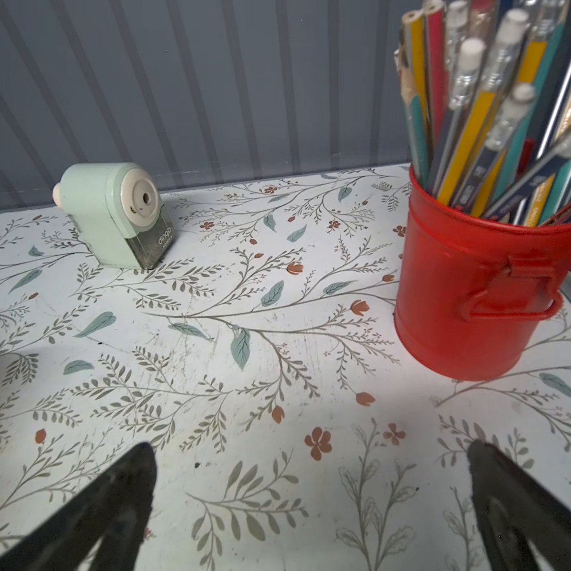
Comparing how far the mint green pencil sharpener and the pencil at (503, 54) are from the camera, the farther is the mint green pencil sharpener.
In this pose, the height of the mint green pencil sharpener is 8.7 cm.
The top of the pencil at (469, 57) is 17.6 cm above the table.
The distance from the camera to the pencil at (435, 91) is 13.5 cm.
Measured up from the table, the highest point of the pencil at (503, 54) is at 18.2 cm.
